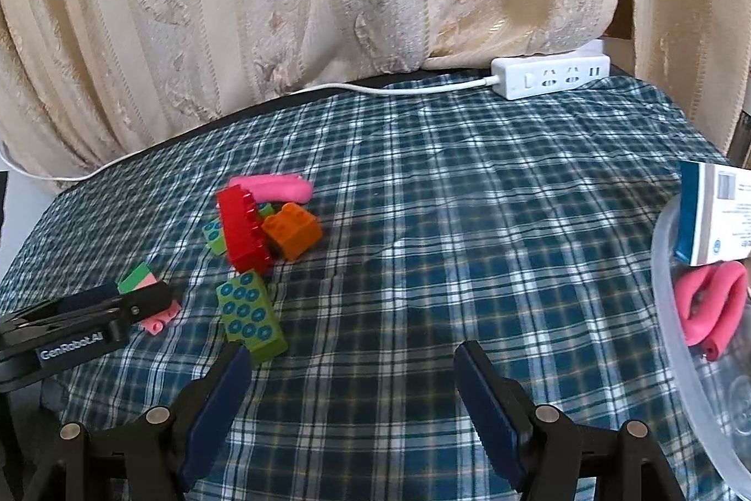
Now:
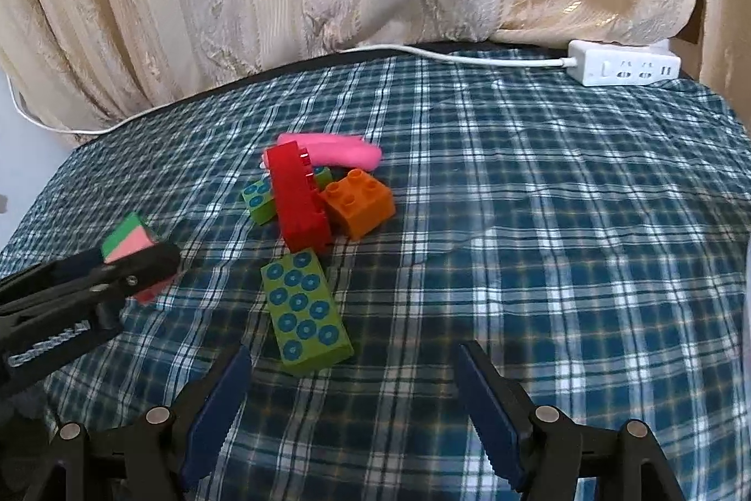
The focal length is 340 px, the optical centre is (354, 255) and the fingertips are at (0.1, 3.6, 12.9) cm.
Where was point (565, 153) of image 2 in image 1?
[478, 166]
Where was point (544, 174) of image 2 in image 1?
[455, 188]
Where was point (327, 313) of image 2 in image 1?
[264, 317]
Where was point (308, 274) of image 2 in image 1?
[251, 289]
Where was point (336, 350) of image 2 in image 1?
[270, 343]
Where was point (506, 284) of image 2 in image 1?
[410, 283]
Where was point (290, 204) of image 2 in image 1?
[235, 236]
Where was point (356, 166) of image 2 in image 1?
[291, 200]
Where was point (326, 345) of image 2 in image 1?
[263, 340]
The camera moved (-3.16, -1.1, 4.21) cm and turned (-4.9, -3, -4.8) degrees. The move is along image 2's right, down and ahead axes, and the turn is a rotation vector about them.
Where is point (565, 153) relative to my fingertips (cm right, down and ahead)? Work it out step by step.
In image 1: (478, 166)
Lens distortion: too large to triangulate
Estimated depth ≈ 20.1 cm
Right of the camera ≈ 15.1 cm
Down from the camera ≈ -7.3 cm
From the fingertips = (right, down, depth) - fingertips = (15.1, -7.3, 20.1) - (0.1, 3.6, 12.9) = (15.0, -10.9, 7.2) cm
Between the fingers? no
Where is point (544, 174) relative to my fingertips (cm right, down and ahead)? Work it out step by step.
In image 1: (455, 188)
Lens distortion: too large to triangulate
Estimated depth ≈ 19.2 cm
Right of the camera ≈ 12.4 cm
Down from the camera ≈ -5.3 cm
From the fingertips = (right, down, depth) - fingertips = (12.4, -5.3, 19.2) - (0.1, 3.6, 12.9) = (12.3, -8.9, 6.3) cm
Between the fingers? no
